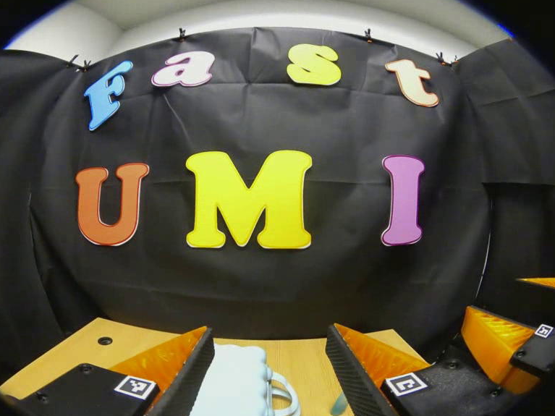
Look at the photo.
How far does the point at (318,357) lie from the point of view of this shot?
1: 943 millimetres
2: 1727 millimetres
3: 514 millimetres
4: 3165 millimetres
3
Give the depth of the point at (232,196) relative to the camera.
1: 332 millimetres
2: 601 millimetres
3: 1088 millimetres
2
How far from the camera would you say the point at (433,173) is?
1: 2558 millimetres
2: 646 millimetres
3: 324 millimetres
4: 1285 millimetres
2
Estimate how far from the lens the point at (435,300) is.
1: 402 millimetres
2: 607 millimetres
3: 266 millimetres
2
